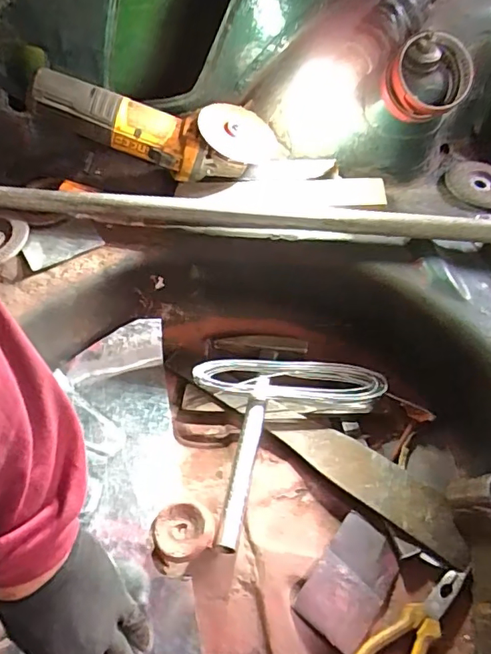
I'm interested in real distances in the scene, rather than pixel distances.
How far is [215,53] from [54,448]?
531 mm

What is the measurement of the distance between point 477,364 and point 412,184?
0.249 metres

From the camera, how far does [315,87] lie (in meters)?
0.593

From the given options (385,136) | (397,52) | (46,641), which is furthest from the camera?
(385,136)

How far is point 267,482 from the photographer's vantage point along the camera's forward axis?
1.824ft

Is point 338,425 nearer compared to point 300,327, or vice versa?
point 338,425

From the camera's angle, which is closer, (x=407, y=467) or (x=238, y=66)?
(x=407, y=467)

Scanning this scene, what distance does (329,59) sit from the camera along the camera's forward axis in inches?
22.42

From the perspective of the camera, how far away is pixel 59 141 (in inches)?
27.29

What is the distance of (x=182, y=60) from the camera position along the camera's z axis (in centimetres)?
77.8

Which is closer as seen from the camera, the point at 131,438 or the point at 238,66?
the point at 131,438

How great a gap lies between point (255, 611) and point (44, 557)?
0.710 ft

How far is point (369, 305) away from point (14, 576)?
445 millimetres

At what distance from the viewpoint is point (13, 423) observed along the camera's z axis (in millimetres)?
324

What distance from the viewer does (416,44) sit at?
0.518 meters

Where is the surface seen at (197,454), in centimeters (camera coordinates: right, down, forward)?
(-5.6, 14.9, 59.4)

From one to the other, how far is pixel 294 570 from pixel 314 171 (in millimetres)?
449

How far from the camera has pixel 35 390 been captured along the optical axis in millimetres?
350

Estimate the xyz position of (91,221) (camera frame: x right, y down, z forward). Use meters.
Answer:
(-0.193, -0.133, 0.639)

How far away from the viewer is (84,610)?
0.406 metres

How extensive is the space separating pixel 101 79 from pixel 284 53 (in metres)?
0.238

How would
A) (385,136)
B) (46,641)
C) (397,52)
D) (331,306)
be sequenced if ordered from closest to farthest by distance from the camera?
(46,641) < (397,52) < (385,136) < (331,306)

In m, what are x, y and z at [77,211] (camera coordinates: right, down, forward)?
(-0.206, -0.141, 0.625)
